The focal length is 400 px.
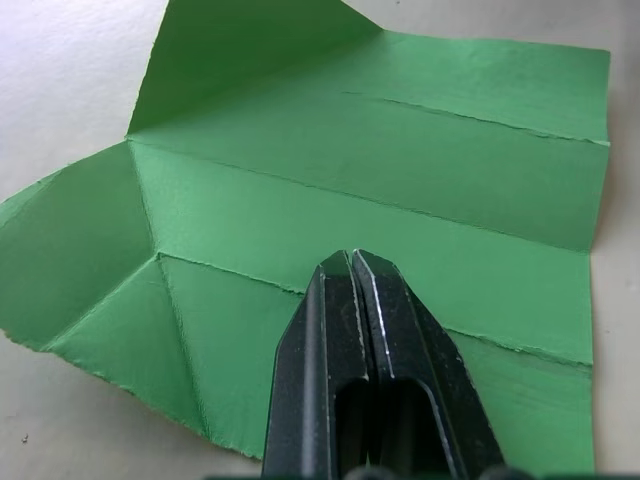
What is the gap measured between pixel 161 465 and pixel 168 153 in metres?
0.086

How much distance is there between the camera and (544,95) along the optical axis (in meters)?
0.126

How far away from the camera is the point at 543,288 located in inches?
3.86

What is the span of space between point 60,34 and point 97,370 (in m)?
0.161

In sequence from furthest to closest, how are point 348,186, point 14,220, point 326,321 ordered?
point 348,186 > point 14,220 > point 326,321

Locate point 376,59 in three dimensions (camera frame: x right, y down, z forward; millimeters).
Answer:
(20, -65, 143)

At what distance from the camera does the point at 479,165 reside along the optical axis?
0.116m

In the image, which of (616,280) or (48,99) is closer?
(616,280)

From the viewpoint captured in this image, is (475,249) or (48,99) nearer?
(475,249)

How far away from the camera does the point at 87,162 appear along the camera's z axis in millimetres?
112

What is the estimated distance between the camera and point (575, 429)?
3.21 inches

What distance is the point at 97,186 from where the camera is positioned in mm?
109

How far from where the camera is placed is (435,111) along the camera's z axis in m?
0.127

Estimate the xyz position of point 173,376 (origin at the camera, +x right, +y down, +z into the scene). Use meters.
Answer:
(-0.032, 0.030, 0.085)

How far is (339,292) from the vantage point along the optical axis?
0.244 ft

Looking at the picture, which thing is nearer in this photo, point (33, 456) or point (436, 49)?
point (33, 456)

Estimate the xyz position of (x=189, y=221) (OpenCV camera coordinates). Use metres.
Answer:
(-0.036, -0.005, 0.109)

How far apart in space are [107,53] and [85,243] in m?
0.104

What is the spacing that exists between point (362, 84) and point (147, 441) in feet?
0.400

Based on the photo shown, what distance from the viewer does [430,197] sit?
114mm

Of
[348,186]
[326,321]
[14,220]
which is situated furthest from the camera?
[348,186]

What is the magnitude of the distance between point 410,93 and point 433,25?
4.3cm

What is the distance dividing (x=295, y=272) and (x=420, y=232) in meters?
0.036
